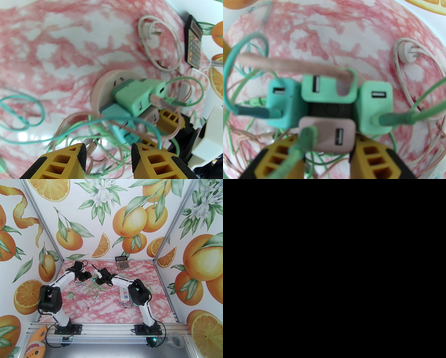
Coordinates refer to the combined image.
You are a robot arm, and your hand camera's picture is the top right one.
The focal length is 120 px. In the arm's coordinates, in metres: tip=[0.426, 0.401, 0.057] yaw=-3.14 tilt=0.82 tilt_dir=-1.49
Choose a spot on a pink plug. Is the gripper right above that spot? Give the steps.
Pink plug: pixel (330, 133)
Spot straight below the gripper: (330, 142)
Error right in the image ≈ 0.002 m
Error up in the image ≈ 0.010 m
Image right, in the arm's axes = (cos(yaw), sin(yaw)) = (cos(-3.14), sin(-3.14)) = (-1.000, -0.002)
Image up, in the arm's axes = (-sin(yaw), cos(yaw)) = (0.002, -1.000)
Move = error right · image right + error up · image up = 0.002 · (-1.000, -0.002) + 0.010 · (0.002, -1.000) = (-0.002, -0.010) m
Goal = tip + move = (0.426, 0.401) + (-0.002, -0.010) = (0.424, 0.391) m
Distance to move = √((-0.002)² + (-0.010)²) = 0.010 m
Lined up (within 0.02 m)? 0.010 < 0.02, so yes
